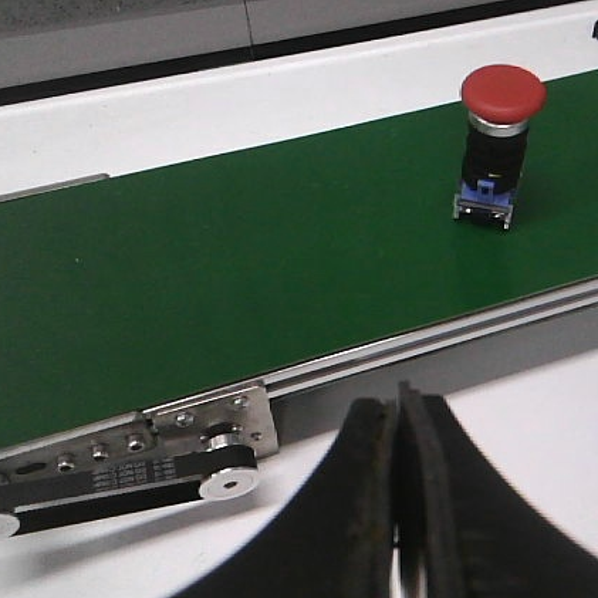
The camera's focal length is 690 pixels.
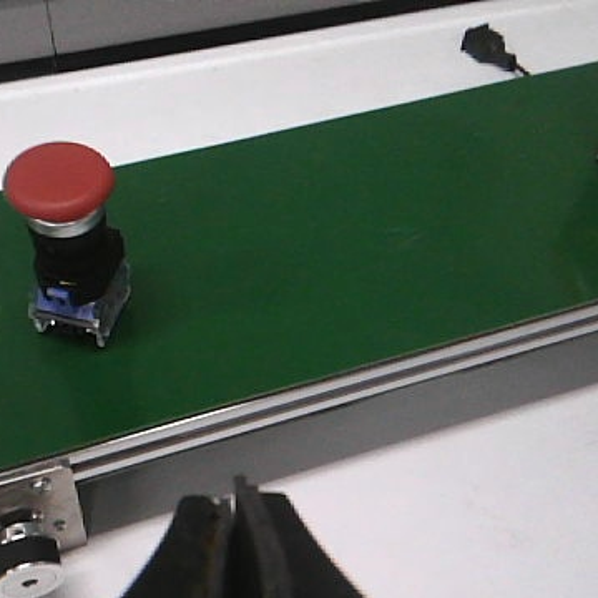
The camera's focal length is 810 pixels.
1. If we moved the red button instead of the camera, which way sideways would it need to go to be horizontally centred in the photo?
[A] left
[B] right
[B]
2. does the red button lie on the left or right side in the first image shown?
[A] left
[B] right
[B]
